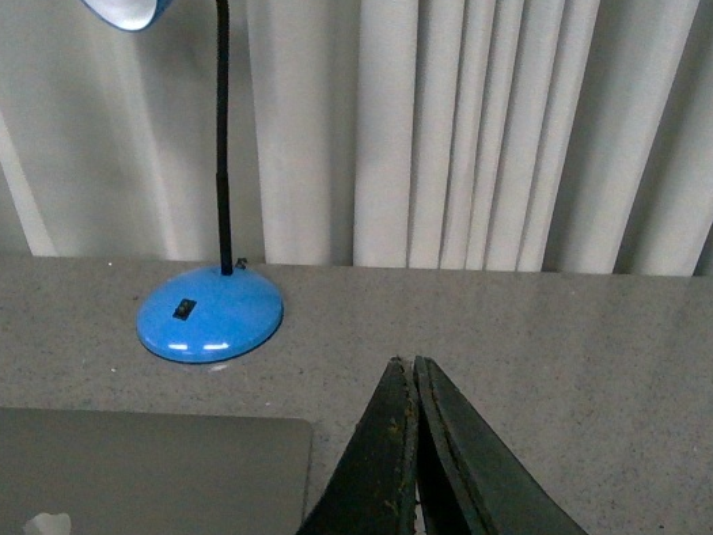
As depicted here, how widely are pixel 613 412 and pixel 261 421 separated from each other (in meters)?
0.28

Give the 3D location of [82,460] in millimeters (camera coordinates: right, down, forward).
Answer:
(-194, 137, 382)

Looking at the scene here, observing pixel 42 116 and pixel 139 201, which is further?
pixel 139 201

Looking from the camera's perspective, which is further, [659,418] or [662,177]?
[662,177]

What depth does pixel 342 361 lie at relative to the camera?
1.587ft

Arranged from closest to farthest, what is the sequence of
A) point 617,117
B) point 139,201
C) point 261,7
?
point 261,7, point 617,117, point 139,201

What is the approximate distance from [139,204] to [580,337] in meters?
0.51

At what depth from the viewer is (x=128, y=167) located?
2.043 feet

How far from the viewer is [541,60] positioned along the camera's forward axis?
1.553ft

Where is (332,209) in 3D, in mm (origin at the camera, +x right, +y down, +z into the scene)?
(-28, -65, 608)

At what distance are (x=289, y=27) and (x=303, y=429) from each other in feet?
1.12

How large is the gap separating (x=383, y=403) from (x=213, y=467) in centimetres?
33.6

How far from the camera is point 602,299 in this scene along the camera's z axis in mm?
571

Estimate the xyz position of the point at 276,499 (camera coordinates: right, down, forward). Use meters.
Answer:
(-0.053, 0.153, 0.359)

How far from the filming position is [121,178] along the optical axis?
2.083ft

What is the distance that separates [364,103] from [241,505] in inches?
14.27

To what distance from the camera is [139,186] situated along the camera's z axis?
2.017 feet

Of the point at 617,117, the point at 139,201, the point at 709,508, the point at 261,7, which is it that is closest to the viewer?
the point at 709,508

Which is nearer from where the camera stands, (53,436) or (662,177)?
(53,436)

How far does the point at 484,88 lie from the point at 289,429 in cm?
34.4

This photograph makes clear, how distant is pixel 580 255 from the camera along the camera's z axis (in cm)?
61.7

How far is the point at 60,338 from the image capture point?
50.4 centimetres

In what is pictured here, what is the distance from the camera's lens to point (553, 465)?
39.4 centimetres
